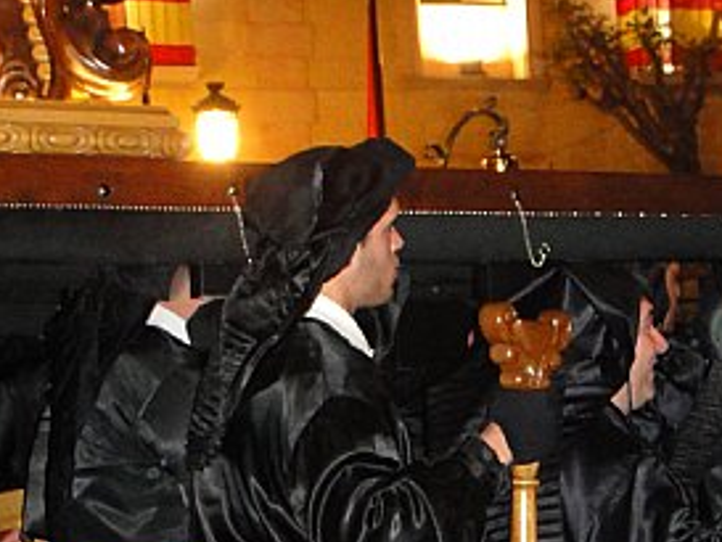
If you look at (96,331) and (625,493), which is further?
(96,331)

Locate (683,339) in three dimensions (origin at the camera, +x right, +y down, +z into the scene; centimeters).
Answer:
(79, 17, 482)

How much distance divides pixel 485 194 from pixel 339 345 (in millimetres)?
802

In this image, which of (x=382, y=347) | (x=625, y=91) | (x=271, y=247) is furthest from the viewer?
(x=625, y=91)

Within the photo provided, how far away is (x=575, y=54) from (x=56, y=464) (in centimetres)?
1658

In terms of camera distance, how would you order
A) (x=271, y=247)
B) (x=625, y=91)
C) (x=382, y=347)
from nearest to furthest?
(x=271, y=247), (x=382, y=347), (x=625, y=91)

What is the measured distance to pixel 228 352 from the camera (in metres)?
3.55

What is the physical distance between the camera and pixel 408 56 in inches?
793

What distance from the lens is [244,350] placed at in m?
3.54

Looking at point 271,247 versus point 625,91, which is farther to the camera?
point 625,91

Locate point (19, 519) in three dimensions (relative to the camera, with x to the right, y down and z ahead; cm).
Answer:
(-87, 63, 511)

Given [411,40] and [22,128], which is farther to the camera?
[411,40]

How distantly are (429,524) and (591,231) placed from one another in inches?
47.2

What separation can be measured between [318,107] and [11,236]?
1596 centimetres

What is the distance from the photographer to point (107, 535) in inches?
172

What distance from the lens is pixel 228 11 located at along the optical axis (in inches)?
761

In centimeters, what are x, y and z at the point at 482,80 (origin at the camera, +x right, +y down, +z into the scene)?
(124, -193, 2041)

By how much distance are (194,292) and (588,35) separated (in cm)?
1611

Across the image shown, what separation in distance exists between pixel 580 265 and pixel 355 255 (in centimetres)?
77

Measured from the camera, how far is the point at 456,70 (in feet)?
67.4

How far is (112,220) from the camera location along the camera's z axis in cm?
380

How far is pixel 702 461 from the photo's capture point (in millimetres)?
4115

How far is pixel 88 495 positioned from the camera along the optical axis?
171 inches
